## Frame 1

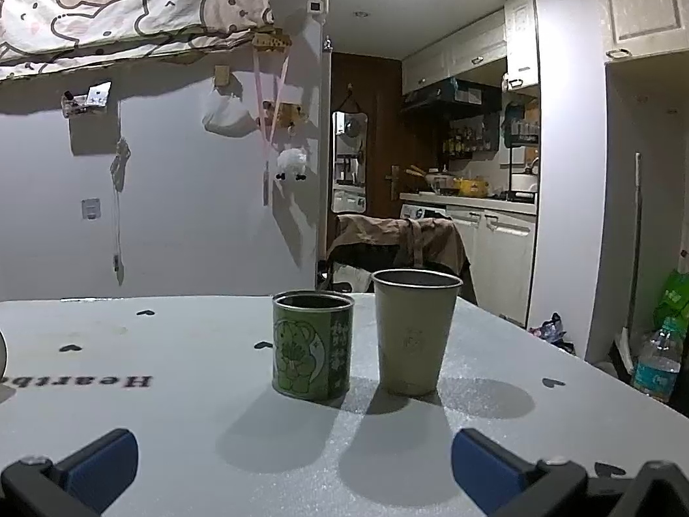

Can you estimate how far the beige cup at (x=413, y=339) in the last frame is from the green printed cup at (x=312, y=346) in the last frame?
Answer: 0.088 m
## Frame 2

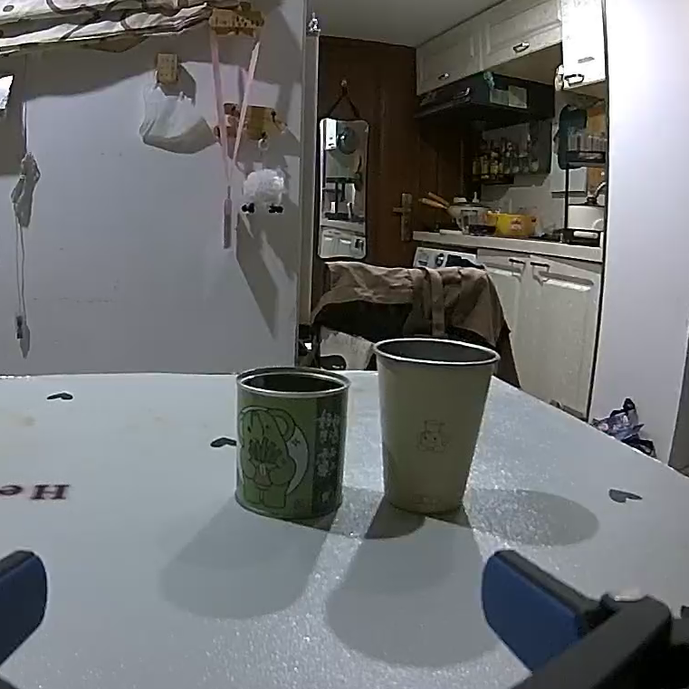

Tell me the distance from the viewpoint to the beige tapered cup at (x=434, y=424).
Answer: 0.408 m
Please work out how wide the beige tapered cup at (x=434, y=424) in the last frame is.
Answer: 0.065 m
